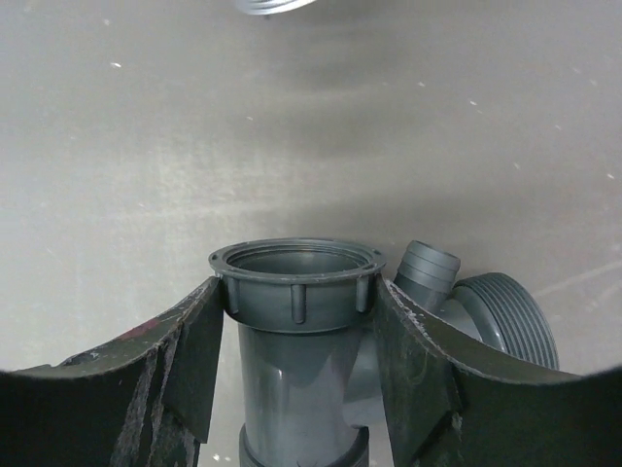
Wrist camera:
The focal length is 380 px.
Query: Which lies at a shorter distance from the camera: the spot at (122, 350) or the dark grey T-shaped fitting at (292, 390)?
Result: the spot at (122, 350)
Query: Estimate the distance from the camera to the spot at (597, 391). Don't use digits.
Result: four centimetres
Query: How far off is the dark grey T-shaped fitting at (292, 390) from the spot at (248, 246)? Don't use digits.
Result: six centimetres
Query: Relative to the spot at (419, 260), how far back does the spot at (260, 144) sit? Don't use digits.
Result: three centimetres
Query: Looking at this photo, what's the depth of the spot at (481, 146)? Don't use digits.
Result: nineteen centimetres
